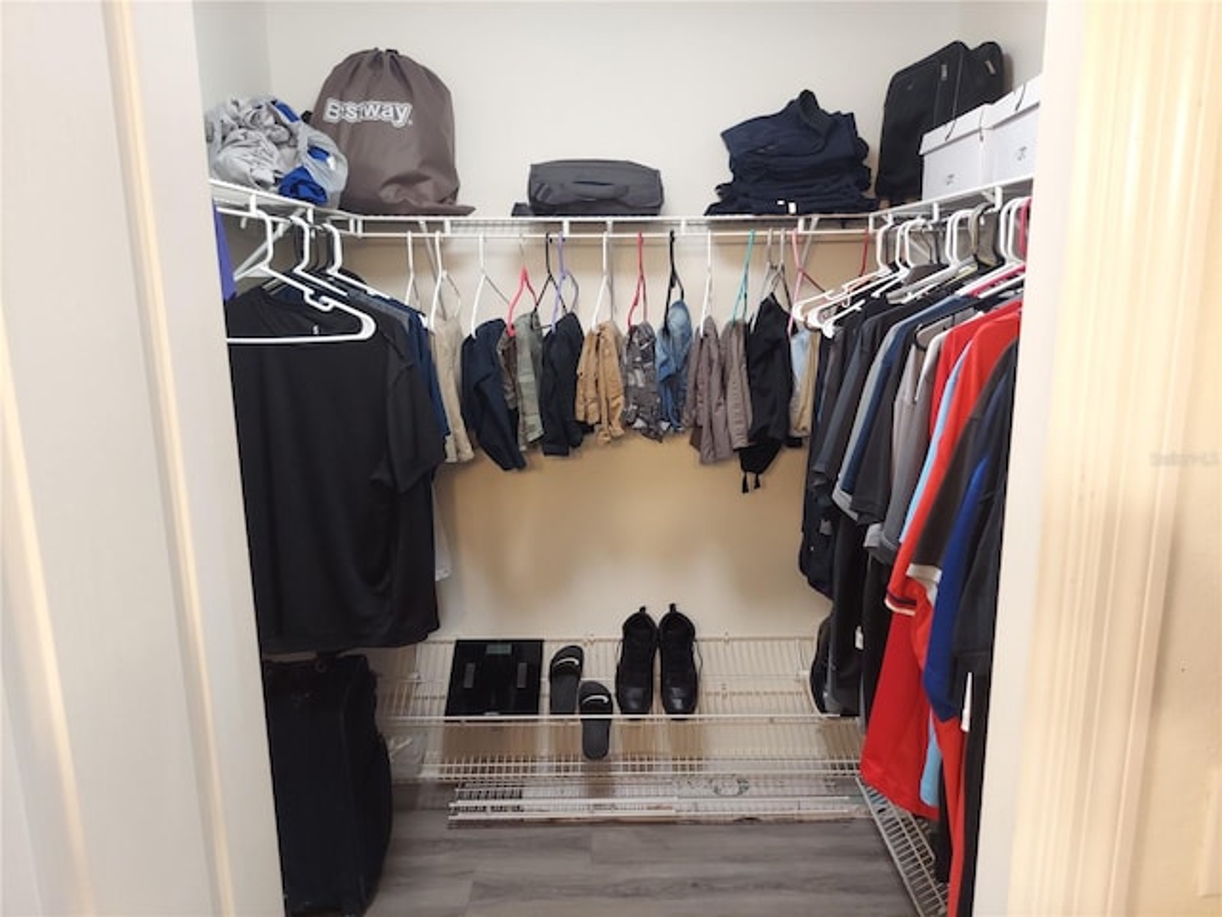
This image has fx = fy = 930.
Q: Do you know how wide the folded clothing pile at 795,163 is?
Options: 0.1 ft | 0.5 ft | 1.1 ft | 0.3 ft
A: 1.1 ft
Q: Looking at this picture, how long is the black backpack?
Options: 1.3 ft | 0.7 ft
A: 1.3 ft
Q: Measure longest side of the drawstring bag at 392,134.
Options: 1.3 ft | 0.6 ft
A: 1.3 ft
Q: Please tell me how long the black shoe at 678,663 is.
Options: 1.4 ft | 0.9 ft | 2.2 ft | 3.5 ft
A: 0.9 ft
Q: From this vantage point, how far off is the white plastic hanger at 306,298?
Options: 13.4 ft | 5.8 ft | 8.8 ft
A: 5.8 ft
